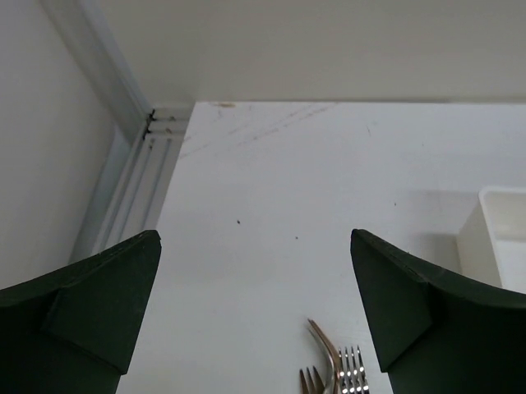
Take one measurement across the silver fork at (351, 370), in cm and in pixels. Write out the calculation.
Actual size ≈ 2.5 cm
Edge pixels: (340, 372), (364, 369)
Size in the image = √((364 - 340)² + (372 - 369)²) = 24 px
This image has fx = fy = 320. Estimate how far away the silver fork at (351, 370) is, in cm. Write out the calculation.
Distance from the camera = focal length · actual size / size in the image = 320 · 2.5 / 24 = 33.3 cm
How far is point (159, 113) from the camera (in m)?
0.584
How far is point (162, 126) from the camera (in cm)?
56.7
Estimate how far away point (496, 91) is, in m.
0.490
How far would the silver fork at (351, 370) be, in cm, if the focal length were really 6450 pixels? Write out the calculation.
Distance from the camera = focal length · actual size / size in the image = 6450 · 2.5 / 24 = 671.9 cm
